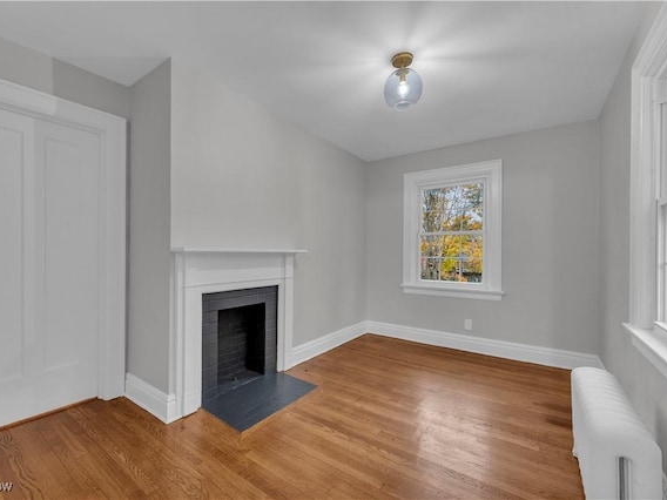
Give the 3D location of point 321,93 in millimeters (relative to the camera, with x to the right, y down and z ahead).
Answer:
(-108, -1311, 2687)

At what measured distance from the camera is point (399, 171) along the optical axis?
431cm

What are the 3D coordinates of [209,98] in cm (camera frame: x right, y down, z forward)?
(-95, -116, 243)

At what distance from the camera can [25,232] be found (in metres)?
2.07

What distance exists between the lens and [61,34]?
1914 millimetres

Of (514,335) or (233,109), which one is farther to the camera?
(514,335)

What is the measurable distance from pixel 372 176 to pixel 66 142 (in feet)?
11.1

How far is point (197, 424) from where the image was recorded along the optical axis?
213cm

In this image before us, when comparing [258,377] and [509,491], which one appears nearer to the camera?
[509,491]

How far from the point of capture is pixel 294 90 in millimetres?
2650

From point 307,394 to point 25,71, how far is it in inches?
117

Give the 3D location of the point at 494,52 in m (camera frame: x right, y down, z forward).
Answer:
(1.05, -1.29, 2.13)

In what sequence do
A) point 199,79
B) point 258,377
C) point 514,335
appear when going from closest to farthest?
point 199,79
point 258,377
point 514,335

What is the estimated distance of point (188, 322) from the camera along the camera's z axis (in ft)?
7.33

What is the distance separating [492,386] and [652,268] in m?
1.55

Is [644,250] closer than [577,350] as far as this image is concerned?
Yes

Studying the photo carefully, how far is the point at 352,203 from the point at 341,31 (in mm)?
2474

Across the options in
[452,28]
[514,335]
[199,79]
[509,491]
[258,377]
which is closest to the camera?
[509,491]

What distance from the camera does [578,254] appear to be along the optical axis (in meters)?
3.27

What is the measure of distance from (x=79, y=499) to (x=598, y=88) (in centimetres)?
425

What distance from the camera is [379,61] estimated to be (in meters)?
2.23

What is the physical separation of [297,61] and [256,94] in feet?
2.01

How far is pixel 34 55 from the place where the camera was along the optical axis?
2038 mm
